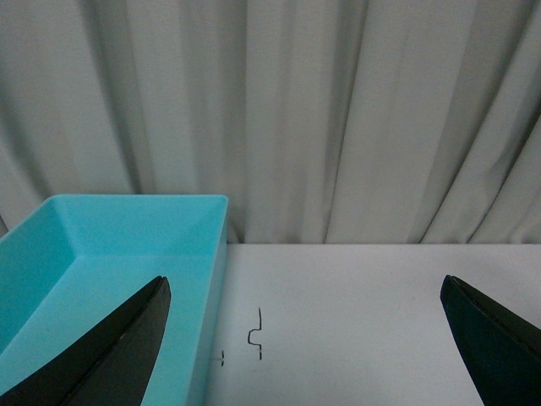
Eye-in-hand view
<question>Point to the teal bin, then give the depth in millimetres.</question>
<answer>(84,271), 469 mm</answer>
<question>What is the true 3D distance from the point at (432,228) to the point at (83,82) in millimetres? Roughly is fine.</question>
<answer>516</answer>
